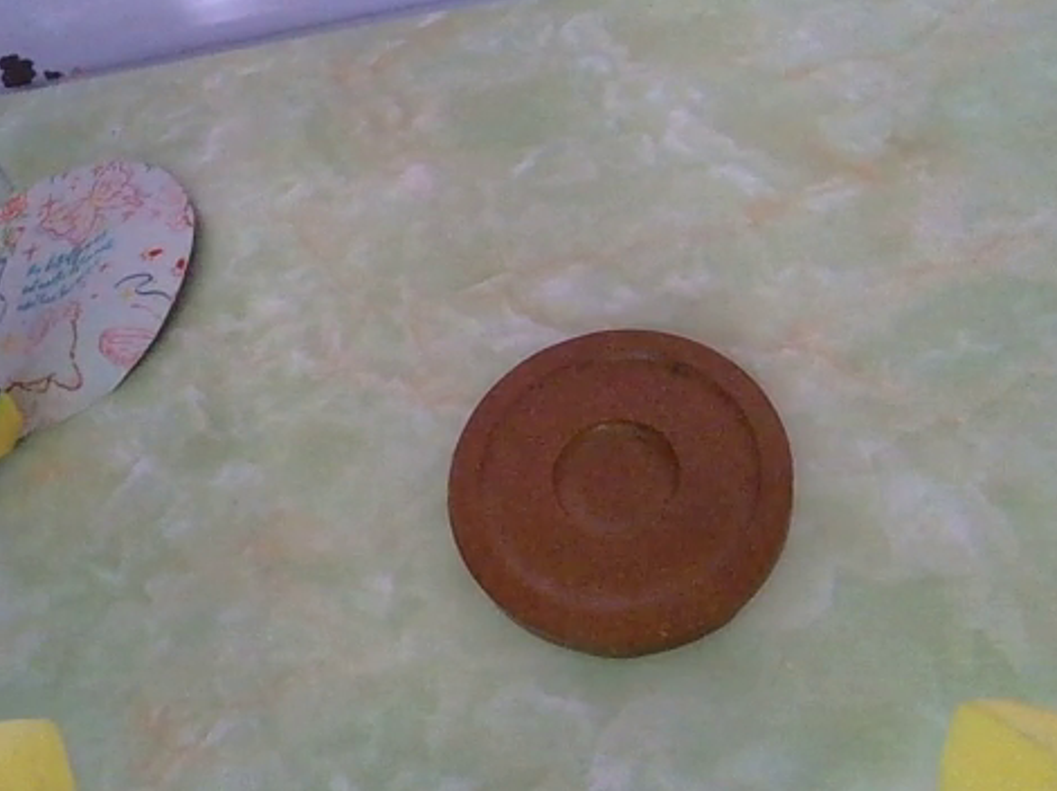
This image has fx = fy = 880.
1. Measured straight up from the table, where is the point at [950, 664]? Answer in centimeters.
Its height is 0.0 cm.
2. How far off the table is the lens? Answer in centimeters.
It's 26.1 cm up.
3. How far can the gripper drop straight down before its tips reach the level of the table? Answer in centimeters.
I'd estimate 16.6 cm.
